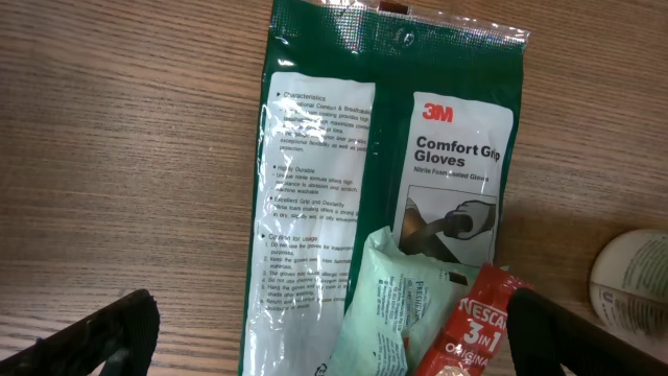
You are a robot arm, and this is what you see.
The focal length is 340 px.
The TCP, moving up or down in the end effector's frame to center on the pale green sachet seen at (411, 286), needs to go 2.7 centimeters down.
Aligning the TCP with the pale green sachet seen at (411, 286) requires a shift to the right.
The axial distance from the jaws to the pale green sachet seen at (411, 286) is 3.9 centimeters.
